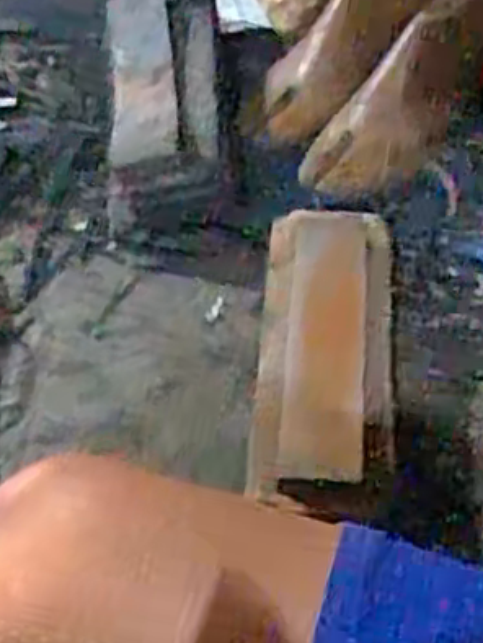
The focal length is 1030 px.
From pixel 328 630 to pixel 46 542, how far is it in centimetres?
11.7

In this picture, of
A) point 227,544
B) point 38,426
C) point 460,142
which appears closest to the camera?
point 227,544

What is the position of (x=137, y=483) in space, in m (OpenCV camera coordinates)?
(-0.043, 0.068, 0.449)

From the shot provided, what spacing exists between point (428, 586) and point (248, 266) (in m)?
0.383

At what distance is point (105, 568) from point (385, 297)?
36.5 centimetres

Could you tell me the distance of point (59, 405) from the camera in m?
0.718

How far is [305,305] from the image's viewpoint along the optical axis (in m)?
0.728

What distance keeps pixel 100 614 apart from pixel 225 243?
0.401 metres

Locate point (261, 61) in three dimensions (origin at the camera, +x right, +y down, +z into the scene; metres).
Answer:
(0.017, -0.219, 0.856)

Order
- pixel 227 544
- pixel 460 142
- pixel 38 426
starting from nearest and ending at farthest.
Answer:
pixel 227 544 → pixel 38 426 → pixel 460 142

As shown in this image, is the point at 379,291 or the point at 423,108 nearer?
the point at 379,291

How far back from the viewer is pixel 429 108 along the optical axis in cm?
81.0

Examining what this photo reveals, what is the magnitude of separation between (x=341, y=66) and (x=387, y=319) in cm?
23.4

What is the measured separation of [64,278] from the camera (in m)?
0.782

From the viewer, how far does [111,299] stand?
767 millimetres

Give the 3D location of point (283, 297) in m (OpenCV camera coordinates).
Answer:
(0.030, -0.017, 0.730)

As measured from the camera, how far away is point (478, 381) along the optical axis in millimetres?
701

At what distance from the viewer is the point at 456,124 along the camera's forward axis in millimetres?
809

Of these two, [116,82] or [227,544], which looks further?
[116,82]

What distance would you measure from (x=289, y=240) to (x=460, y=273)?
0.129 metres

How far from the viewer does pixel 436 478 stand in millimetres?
675

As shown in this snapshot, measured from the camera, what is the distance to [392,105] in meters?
0.808
